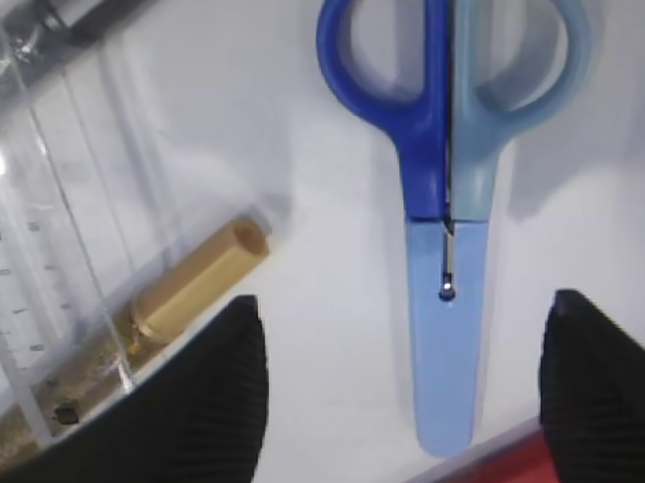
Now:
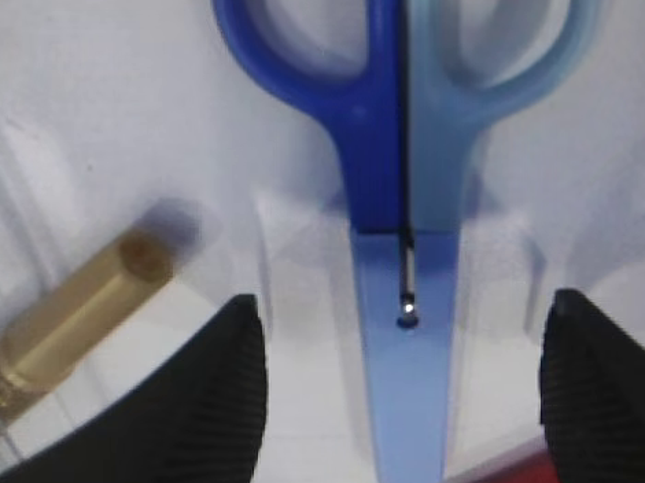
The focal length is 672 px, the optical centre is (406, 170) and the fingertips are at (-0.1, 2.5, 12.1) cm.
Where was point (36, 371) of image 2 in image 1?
[162, 325]
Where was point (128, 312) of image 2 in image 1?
[237, 278]
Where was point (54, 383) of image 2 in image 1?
[174, 336]
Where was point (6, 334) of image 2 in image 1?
[139, 297]
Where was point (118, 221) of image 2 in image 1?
[229, 210]
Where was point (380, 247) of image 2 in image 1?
[427, 233]
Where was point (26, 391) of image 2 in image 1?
[153, 341]
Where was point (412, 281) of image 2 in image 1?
[450, 262]
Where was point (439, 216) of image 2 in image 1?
[473, 208]
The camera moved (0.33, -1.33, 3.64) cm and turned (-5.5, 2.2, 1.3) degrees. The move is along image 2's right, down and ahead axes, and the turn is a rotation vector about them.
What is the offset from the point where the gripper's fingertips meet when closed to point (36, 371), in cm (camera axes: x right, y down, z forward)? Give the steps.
Same point in image 1: (162, 325)
Lens distortion: small
Corrected for the turn = (162, 325) rotated by (5.5, -2.2, -1.3) degrees = (140, 266)
Shift in y = 266 - 371 = -105 px
Pixels from centre = 266 - 170 = 96 px
Depth = (focal length * move down - pixels from centre * move ahead) / shift = (672 * (-1.33) - 96 * 3.64) / (-105) = (-893.76 - 349.44) / (-105) = -1243.2 / (-105) = 11.8 cm
Right of the camera = (x - centre x) * depth / focal length = (36 - 406) * 11.8 / 672 = -6.5 cm
Down from the camera = (y - centre y) * depth / focal length = (371 - 170) * 11.8 / 672 = 3.5 cm
Offset = (right, down, depth) - fingertips = (-6.5, 3.5, 11.8) - (-0.1, 2.5, 12.1) = (-6.4, 1.0, -0.3) cm
Would closing now pinch that exact spot? no
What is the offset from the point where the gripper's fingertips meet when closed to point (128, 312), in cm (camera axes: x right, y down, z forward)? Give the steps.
Same point in image 1: (237, 278)
Lens distortion: small
Corrected for the turn = (237, 278) rotated by (5.5, -2.2, -1.3) degrees = (213, 217)
Shift in y = 217 - 312 = -95 px
Pixels from centre = 217 - 170 = 47 px
Depth = (focal length * move down - pixels from centre * move ahead) / shift = (672 * (-1.33) - 47 * 3.64) / (-95) = (-893.76 - 171.08) / (-95) = -1064.84 / (-95) = 11.2 cm
Right of the camera = (x - centre x) * depth / focal length = (128 - 406) * 11.2 / 672 = -4.6 cm
Down from the camera = (y - centre y) * depth / focal length = (312 - 170) * 11.2 / 672 = 2.4 cm
Offset = (right, down, depth) - fingertips = (-4.6, 2.4, 11.2) - (-0.1, 2.5, 12.1) = (-4.5, -0.1, -0.9) cm
Would closing now pinch that exact spot? maybe
